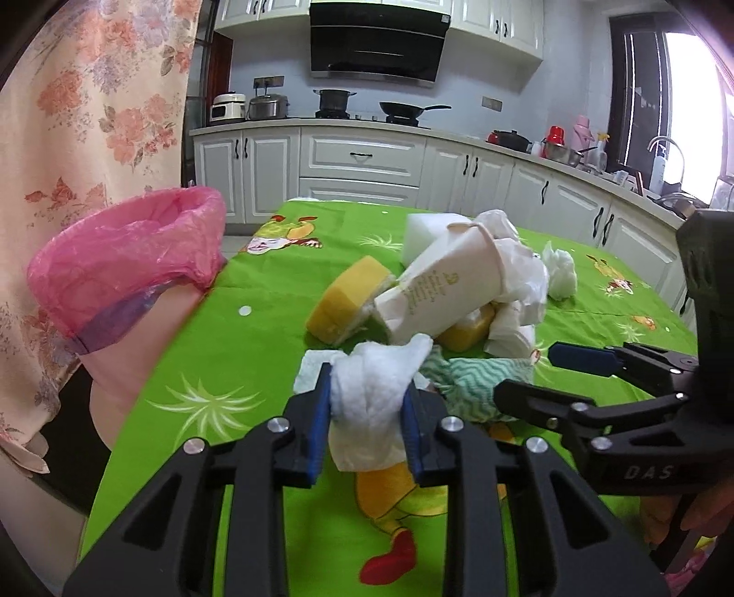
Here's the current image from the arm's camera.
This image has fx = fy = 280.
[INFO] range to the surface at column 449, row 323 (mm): 183
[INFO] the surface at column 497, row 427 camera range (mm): 151
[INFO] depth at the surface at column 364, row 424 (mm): 100
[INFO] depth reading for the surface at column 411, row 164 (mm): 1521
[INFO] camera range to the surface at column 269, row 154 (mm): 1487
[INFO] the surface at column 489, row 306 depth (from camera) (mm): 211
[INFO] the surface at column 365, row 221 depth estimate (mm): 421
